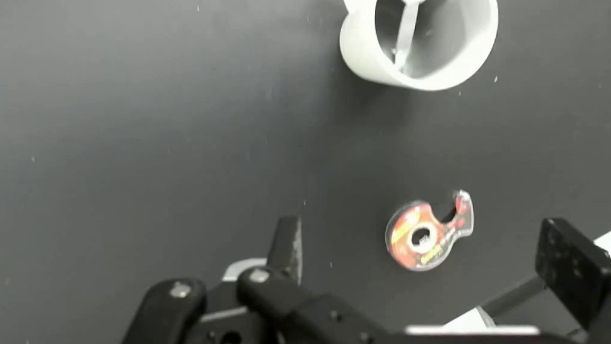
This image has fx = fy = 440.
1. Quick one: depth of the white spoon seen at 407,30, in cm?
approximately 34.9 cm
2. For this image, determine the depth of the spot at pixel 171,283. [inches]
approximately 4.3 in
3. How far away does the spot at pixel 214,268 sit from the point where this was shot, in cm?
approximately 41.9 cm
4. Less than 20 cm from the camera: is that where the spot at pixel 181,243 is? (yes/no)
no
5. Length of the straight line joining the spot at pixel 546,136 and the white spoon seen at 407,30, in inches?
approximately 8.0 in
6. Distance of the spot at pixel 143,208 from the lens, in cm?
approximately 39.9 cm
